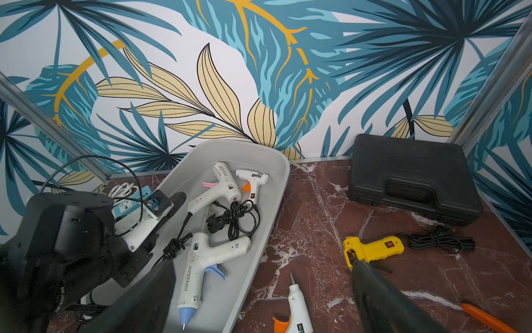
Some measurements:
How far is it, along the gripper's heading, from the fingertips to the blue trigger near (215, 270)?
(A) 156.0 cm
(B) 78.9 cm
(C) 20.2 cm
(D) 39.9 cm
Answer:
C
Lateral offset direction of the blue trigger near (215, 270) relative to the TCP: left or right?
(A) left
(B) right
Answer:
A
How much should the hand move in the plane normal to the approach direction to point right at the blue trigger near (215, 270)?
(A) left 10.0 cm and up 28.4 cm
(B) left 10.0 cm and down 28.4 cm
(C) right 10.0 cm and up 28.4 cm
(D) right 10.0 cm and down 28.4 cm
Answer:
B
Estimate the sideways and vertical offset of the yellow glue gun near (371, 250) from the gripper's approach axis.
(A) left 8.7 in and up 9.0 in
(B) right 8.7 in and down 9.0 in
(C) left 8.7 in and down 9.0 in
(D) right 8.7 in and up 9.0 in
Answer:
B
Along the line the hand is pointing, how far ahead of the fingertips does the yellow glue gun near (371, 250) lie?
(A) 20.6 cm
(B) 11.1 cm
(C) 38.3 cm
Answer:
A
